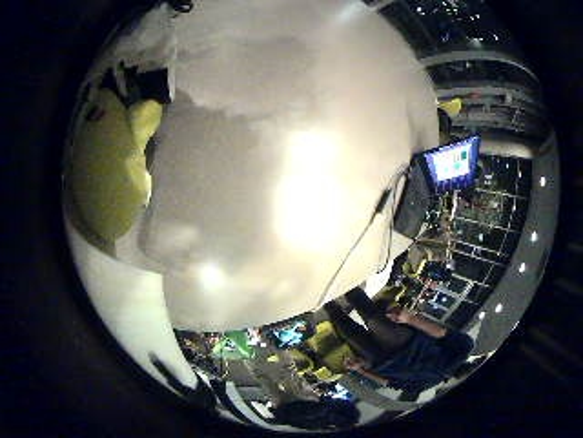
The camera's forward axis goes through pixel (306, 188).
### Depth estimate for the surface at (317, 303), please. Report lengths in inches.
about 9.6 inches

### ok so the surface at (385, 75) and the surface at (354, 115), which one is further away from the camera in this shot
the surface at (385, 75)

### i need the depth for the surface at (301, 187)
Report lengths in inches.
about 7.4 inches

### What's the z-distance of the surface at (345, 135) from the camera? Report lengths in inches.
about 8.5 inches

